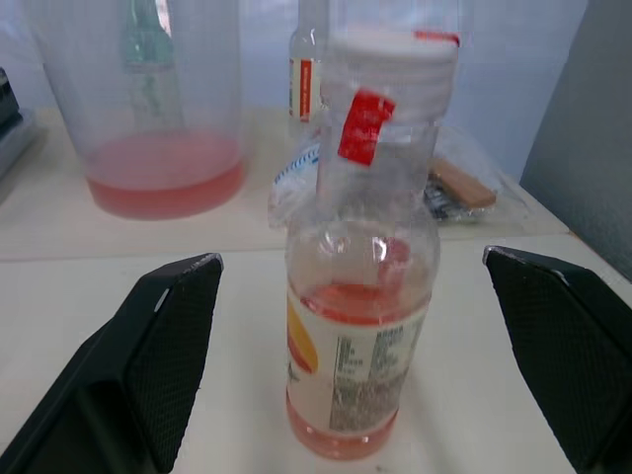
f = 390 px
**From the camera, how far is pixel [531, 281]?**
Somewhere near 3.2 inches.

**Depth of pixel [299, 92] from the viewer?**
I'd estimate 19.5 inches.

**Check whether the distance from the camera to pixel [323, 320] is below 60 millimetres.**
No.

